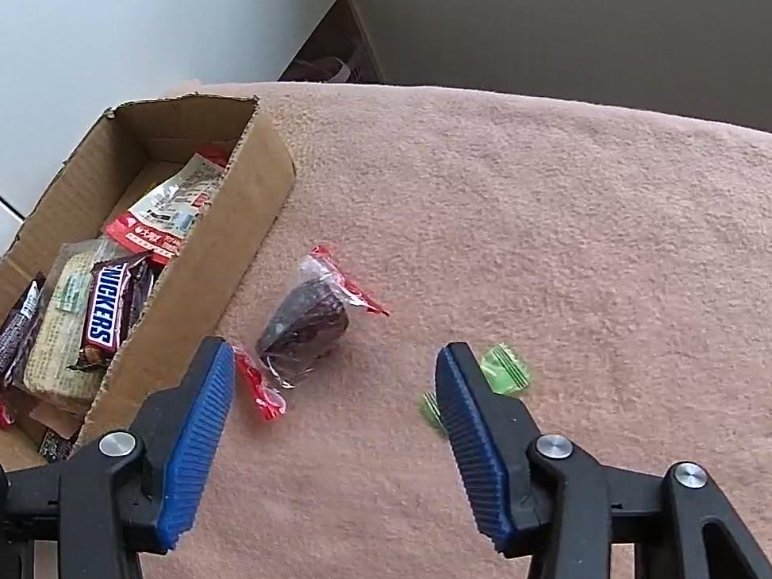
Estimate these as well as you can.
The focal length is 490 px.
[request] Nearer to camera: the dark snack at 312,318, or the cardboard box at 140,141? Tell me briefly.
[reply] Closer: the dark snack
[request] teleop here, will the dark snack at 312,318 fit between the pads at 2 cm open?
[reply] No
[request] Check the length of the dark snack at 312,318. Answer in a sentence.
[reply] It's 4.9 cm long.
